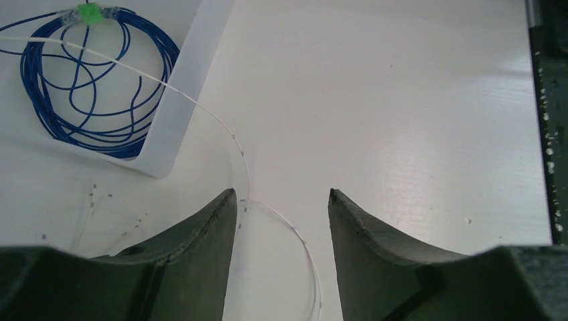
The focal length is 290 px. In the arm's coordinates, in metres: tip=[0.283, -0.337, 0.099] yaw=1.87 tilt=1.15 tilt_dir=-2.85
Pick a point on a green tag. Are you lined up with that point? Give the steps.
Green tag: at (91, 19)
Where the gripper would land if lowered straight down: (280, 212)
Error right in the image ≈ -0.167 m
Error up in the image ≈ 0.164 m
Image right, in the arm's axes = (cos(yaw), sin(yaw)) = (cos(1.87), sin(1.87)) = (-0.295, 0.956)
Image up, in the arm's axes = (-sin(yaw), cos(yaw)) = (-0.956, -0.295)
Move = error right × image right + error up × image up = -0.167 × (-0.295, 0.956) + 0.164 × (-0.956, -0.295) = (-0.108, -0.208) m
Target = tip + move = (0.283, -0.337) + (-0.108, -0.208) = (0.175, -0.545) m
Distance to move = √((-0.108)² + (-0.208)²) = 0.234 m
Lined up (within 0.02 m)? 0.234 ≥ 0.02, so no
